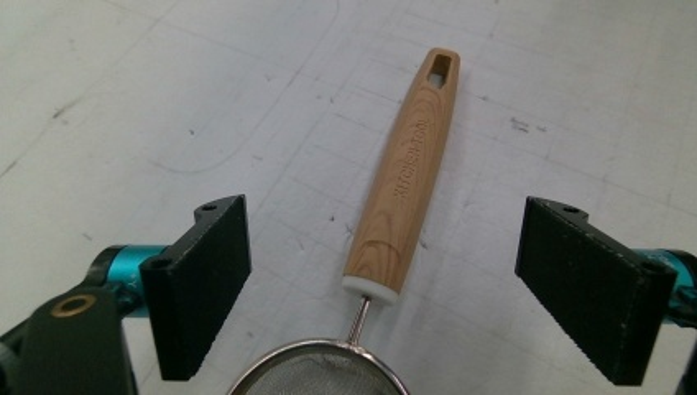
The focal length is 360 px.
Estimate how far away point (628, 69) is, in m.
0.172
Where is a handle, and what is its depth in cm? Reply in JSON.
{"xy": [388, 231], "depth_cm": 12.7}
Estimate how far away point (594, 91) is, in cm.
16.9
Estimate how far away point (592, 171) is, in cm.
15.2
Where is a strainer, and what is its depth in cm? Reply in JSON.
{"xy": [316, 366], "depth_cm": 12.9}
